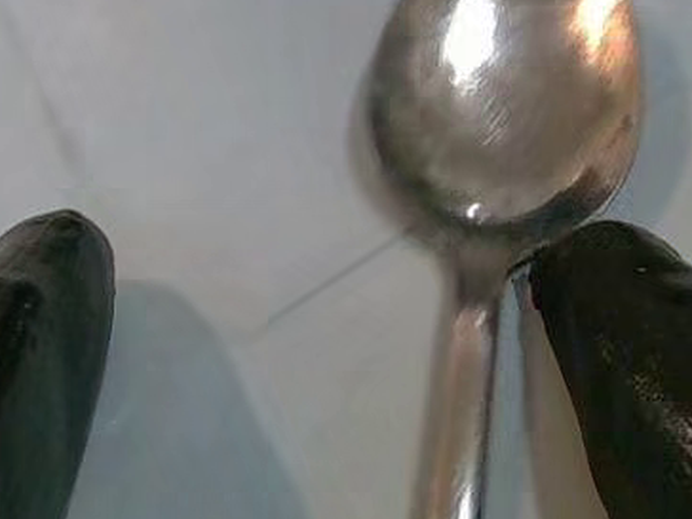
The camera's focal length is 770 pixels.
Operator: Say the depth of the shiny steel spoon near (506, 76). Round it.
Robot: 11 centimeters
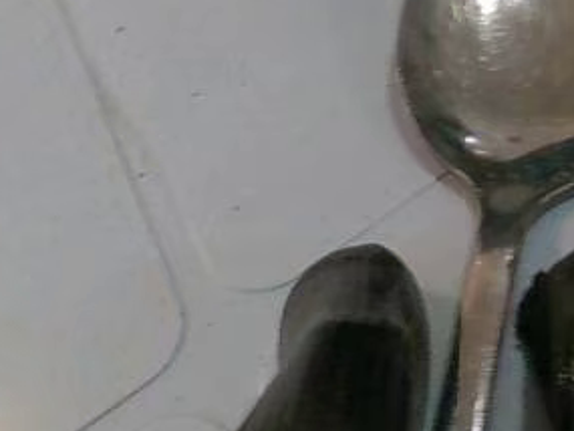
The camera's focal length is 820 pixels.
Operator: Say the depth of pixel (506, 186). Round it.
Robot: 11 centimeters
